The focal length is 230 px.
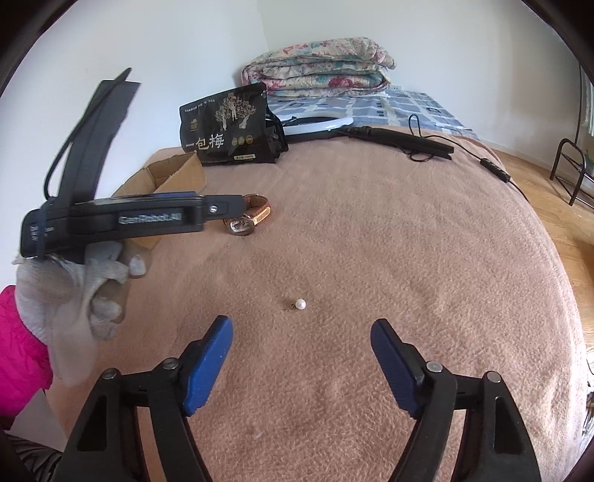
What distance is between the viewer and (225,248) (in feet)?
0.807

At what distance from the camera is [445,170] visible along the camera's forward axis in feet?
0.972

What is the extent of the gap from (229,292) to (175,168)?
31.3 cm

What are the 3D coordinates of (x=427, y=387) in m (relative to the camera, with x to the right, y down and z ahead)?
(0.044, 0.044, 0.060)

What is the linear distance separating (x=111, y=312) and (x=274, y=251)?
0.161 meters

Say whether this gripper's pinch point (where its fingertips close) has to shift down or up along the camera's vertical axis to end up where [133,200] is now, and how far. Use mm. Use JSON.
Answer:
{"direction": "up", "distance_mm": 67}

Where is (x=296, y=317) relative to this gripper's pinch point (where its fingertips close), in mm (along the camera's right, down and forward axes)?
(-3, 10, 49)

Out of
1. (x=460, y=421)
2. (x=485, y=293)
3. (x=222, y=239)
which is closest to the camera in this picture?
(x=460, y=421)

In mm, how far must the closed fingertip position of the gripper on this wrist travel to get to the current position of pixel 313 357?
44

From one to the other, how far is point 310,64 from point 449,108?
0.978 m

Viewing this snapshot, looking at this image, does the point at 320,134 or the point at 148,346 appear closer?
the point at 148,346

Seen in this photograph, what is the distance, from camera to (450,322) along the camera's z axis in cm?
14.7

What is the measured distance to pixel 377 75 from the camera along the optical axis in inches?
29.63

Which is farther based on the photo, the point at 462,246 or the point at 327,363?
the point at 462,246

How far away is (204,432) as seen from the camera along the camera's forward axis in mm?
121

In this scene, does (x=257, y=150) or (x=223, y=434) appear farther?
(x=257, y=150)

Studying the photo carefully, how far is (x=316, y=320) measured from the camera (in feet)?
0.566

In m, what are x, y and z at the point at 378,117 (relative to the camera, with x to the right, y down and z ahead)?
(0.244, -0.430, 0.573)

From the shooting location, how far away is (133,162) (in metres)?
0.549

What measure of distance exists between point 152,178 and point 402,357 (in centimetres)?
52.2

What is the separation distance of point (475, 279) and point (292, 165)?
0.315 meters

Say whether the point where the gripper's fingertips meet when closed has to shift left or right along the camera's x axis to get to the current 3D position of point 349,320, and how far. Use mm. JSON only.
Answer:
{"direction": "right", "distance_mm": 38}

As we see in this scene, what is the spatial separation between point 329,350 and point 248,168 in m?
0.342

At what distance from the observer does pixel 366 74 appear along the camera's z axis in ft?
2.544

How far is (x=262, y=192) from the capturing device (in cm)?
31.3

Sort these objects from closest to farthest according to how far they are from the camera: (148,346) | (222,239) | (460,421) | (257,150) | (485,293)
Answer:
(460,421) < (485,293) < (148,346) < (222,239) < (257,150)

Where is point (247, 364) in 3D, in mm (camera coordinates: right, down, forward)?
(-38, 80, 156)
